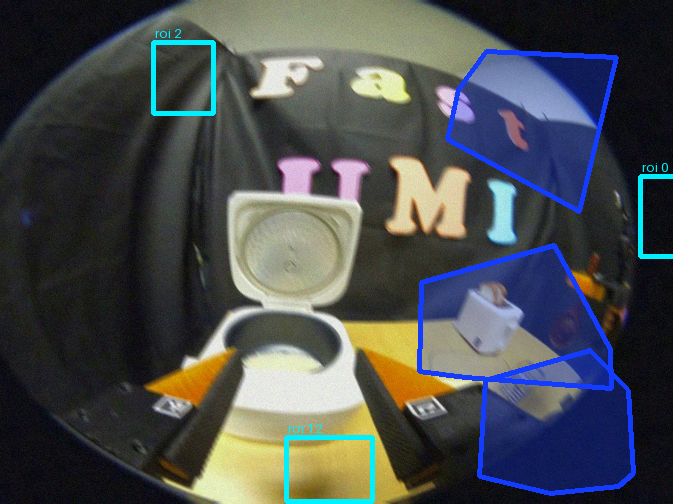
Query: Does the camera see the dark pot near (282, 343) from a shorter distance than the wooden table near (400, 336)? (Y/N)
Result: Y
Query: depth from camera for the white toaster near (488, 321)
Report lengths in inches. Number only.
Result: 19.7
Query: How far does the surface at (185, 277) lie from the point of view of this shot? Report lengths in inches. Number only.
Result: 23.7
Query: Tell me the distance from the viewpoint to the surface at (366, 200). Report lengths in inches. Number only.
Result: 28.0
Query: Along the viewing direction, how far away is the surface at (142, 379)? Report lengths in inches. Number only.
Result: 15.6
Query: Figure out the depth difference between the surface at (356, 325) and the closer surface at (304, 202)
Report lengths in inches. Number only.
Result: 15.0
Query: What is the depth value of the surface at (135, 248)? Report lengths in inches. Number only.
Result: 16.7
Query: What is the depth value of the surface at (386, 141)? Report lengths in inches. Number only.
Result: 26.2
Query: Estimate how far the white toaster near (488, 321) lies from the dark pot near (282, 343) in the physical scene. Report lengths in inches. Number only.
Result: 21.7
